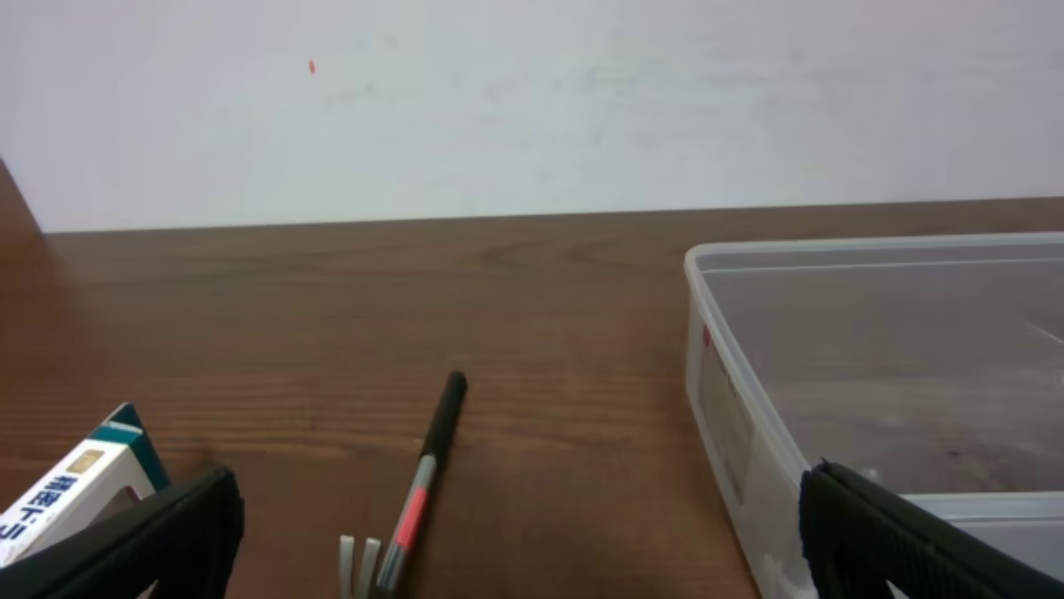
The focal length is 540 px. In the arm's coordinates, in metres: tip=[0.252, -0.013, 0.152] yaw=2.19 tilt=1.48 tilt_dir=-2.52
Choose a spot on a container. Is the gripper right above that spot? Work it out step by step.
Container: pixel (876, 343)
Where the gripper would land: below the picture
Error right in the picture: about 0.223 m
Error up in the picture: about 0.224 m
Picture right, in the arm's axes = (cos(yaw), sin(yaw)) = (cos(2.19), sin(2.19)) = (-0.580, 0.814)
Picture up, in the arm's axes = (-sin(yaw), cos(yaw)) = (-0.814, -0.580)
Move = error right * picture right + error up * picture up = 0.223 * (-0.580, 0.814) + 0.224 * (-0.814, -0.580) = (-0.312, 0.052) m
Target = tip + move = (0.252, -0.013) + (-0.312, 0.052) = (-0.060, 0.039) m
Length of the move = sqrt((-0.312)^2 + 0.052^2) = 0.316 m
Lined up (within 0.02 m)? 0.316 >= 0.02, so no
